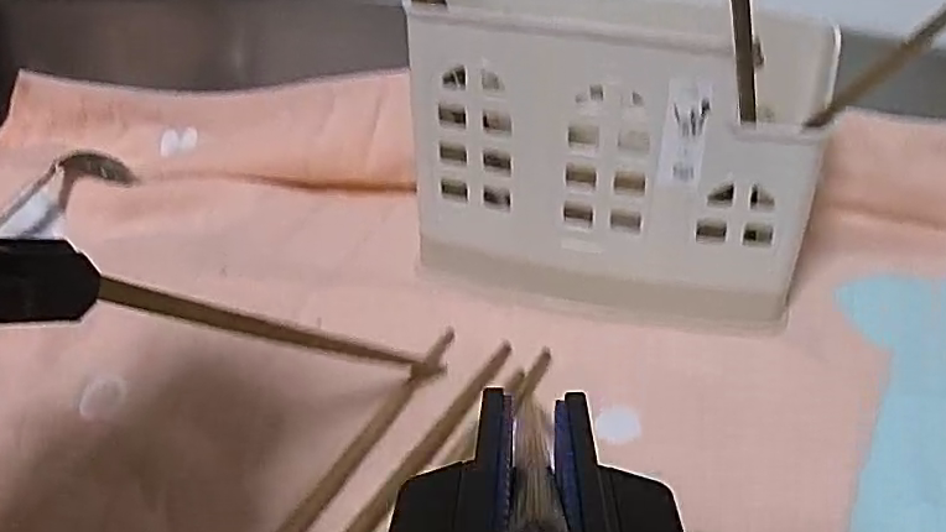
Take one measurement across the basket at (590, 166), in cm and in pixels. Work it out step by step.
Physical size ≈ 18.7 cm
Edges: (413, 134), (817, 175)
Size in pixels = √((817 - 413)² + (175 - 134)²) = 406 px
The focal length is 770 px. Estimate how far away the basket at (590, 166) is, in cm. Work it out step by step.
Depth = focal length × physical size / size in pixels = 770 × 18.7 / 406 = 35.5 cm
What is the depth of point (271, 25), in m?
0.46
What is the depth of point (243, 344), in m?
0.34
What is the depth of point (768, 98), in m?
0.36
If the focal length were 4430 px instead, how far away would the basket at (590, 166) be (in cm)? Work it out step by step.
Depth = focal length × physical size / size in pixels = 4430 × 18.7 / 406 = 204.0 cm
